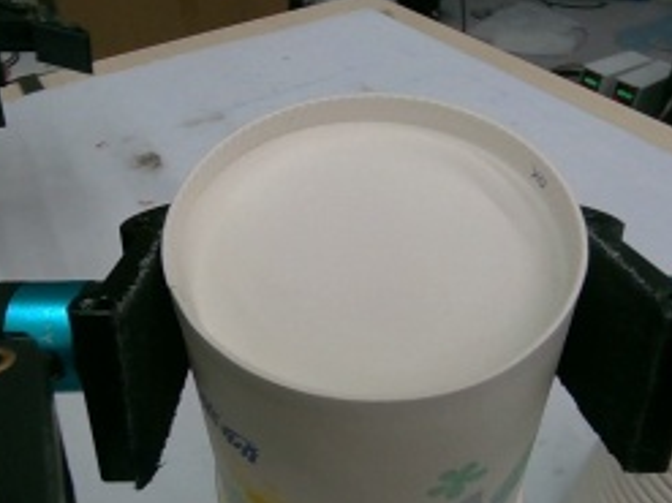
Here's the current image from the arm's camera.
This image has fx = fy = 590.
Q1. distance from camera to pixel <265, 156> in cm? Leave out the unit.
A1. 9.8

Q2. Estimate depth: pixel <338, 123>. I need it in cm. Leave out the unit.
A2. 10.3

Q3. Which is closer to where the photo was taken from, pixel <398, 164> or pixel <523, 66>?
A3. pixel <398, 164>

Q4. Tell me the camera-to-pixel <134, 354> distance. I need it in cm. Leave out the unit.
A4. 7.7

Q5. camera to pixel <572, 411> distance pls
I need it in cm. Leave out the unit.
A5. 28.6

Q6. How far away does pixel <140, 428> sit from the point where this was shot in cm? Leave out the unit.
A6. 7.9

